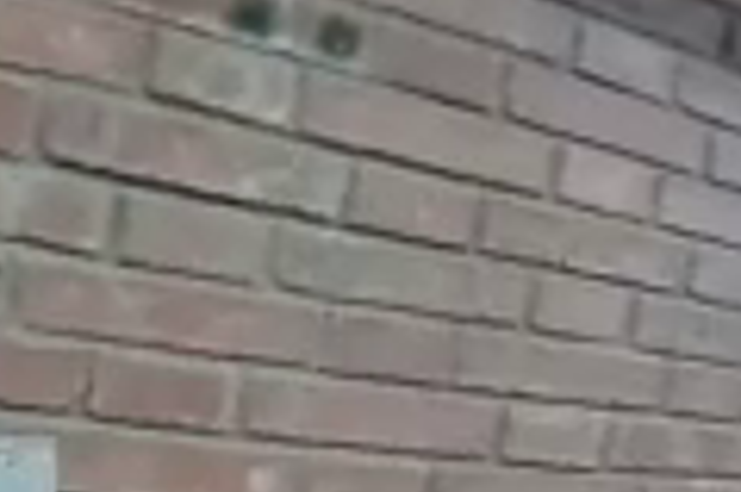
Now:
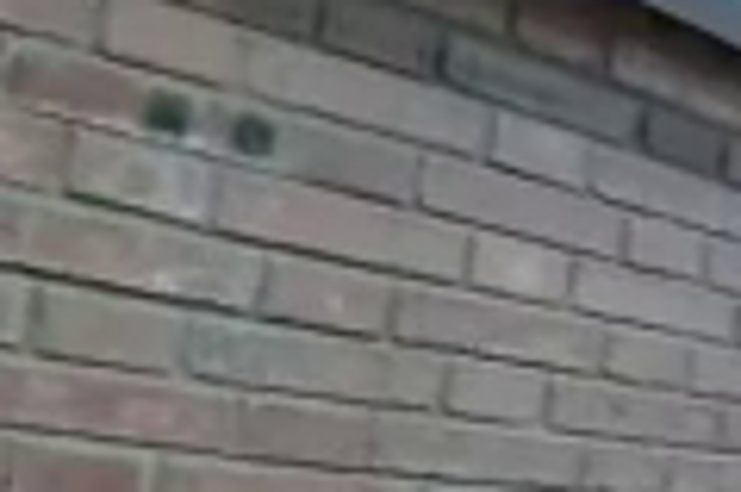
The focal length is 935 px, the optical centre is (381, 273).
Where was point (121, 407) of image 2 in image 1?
[205, 319]
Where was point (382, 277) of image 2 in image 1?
[470, 187]
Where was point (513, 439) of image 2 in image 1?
[598, 357]
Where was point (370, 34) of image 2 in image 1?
out of view
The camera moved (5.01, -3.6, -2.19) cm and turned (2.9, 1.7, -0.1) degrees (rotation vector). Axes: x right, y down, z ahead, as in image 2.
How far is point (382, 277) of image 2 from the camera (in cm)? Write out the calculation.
In image 1: (470, 187)
Lens distortion: small
Without the rotation = (470, 187) rotated by (-2.9, -1.7, 0.1) degrees = (442, 235)
Disparity in x = 442 - 382 = 60 px
Pixels from centre = 442 - 381 = 61 px
Depth = (focal length × move right - pixels from centre × move ahead) / disparity = (935 × 5.01 - 61 × (-2.19)) / 60 = (4684.35 - (-133.59)) / 60 = 4817.94 / 60 = 80.3 cm
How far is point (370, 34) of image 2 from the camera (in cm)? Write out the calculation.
In image 1: out of view, so can't triangulate
Estimated depth ≈ 78.6 cm
